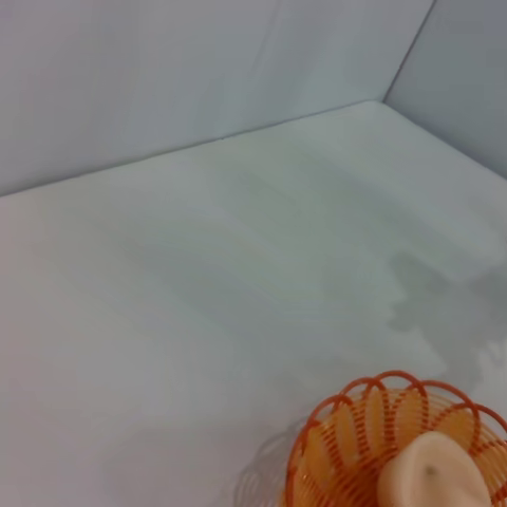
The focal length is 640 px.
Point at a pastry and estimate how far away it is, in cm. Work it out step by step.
Position in the image: (430, 479)
Endpoints: (383, 468), (479, 468)
Size in pixels = 479 - 383 = 96 px
Real size ≈ 5.4 cm
Distance from the camera = focal length × real size / size in pixels = 640 × 5.4 / 96 = 36.0 cm
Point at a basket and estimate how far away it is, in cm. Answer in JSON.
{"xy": [341, 445], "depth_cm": 36.7}
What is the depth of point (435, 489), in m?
0.336
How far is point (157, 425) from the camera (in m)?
0.366
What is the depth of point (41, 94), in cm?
44.0
